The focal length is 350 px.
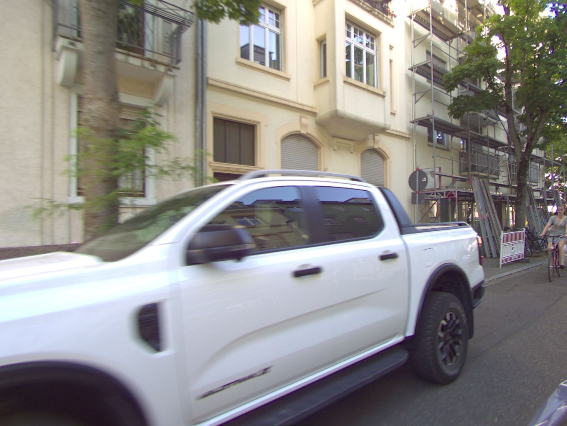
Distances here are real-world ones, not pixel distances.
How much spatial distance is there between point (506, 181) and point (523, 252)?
5.41 meters

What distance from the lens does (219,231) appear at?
3.54 m

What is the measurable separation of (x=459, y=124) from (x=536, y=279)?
33.3 feet

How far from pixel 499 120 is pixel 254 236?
71.3ft

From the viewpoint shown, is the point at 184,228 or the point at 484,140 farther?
the point at 484,140

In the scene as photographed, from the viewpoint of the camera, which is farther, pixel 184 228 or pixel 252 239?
pixel 252 239

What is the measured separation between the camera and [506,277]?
8987 millimetres

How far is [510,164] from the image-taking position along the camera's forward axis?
20975mm

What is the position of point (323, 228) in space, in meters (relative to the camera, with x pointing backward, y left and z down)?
(-2.52, -0.29, 0.11)

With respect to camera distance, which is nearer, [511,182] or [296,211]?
[296,211]

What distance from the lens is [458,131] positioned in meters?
15.4

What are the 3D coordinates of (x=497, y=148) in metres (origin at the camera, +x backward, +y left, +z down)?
(-19.46, -11.97, -3.43)

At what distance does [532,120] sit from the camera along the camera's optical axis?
1394 centimetres

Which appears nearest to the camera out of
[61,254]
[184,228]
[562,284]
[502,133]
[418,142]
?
[184,228]

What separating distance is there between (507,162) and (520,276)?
1426 cm

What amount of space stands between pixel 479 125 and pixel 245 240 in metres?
19.3

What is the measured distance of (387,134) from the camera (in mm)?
12806

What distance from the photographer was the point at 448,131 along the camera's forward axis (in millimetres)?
15829

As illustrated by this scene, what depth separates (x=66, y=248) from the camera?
2499mm

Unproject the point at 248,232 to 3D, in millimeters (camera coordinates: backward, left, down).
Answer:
(-3289, 330, 173)

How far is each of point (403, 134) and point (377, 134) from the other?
6.09ft

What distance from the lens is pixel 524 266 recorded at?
10.6 meters

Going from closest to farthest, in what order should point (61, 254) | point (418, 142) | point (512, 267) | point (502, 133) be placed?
point (61, 254) → point (512, 267) → point (418, 142) → point (502, 133)
